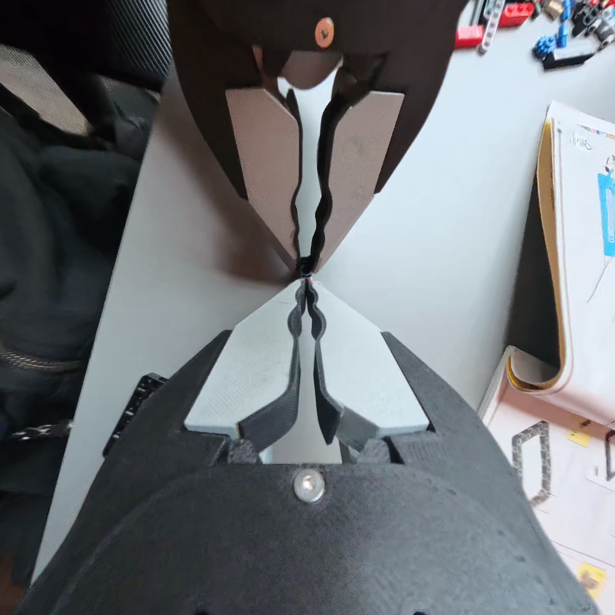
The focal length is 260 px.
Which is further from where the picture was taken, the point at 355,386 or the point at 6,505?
the point at 6,505

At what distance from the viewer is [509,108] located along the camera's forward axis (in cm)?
20.1

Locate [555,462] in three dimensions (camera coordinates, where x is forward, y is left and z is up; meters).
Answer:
(0.192, -0.185, -0.116)

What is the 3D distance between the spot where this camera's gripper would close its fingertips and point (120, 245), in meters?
0.13

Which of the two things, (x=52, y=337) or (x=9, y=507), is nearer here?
(x=52, y=337)

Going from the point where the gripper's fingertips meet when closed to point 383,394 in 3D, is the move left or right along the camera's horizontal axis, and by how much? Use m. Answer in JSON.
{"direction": "right", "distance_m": 0.022}

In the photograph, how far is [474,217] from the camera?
0.20 m

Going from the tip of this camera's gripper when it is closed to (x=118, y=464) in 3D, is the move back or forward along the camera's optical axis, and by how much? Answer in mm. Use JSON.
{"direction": "back", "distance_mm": 97}

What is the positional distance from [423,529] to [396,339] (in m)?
0.06

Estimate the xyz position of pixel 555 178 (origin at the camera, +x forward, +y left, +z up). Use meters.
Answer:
(0.183, -0.176, 0.091)

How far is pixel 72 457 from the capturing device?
16.4 cm

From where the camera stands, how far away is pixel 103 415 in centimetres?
16.6

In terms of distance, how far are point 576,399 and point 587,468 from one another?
3.48 inches

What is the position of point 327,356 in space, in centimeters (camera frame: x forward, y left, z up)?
(8.5, -0.7, -1.6)

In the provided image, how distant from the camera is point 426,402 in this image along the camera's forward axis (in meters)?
0.07

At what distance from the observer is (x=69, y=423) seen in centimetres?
18.1

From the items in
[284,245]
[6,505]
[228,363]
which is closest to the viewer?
[228,363]

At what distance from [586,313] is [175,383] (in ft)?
0.77

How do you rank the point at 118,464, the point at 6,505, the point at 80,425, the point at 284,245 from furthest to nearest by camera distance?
the point at 6,505
the point at 80,425
the point at 284,245
the point at 118,464

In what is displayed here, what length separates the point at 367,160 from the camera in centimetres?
11.1

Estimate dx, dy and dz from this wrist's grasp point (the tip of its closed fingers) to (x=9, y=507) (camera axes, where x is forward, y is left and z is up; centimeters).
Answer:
(8.4, 27.4, -19.8)

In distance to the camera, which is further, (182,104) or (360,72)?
(182,104)

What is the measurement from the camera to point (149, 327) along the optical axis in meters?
0.17

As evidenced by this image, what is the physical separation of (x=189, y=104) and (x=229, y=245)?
0.309 feet

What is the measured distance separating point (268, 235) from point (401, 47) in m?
0.09

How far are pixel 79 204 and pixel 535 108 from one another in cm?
33.4

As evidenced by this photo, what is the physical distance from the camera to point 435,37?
0.274 ft
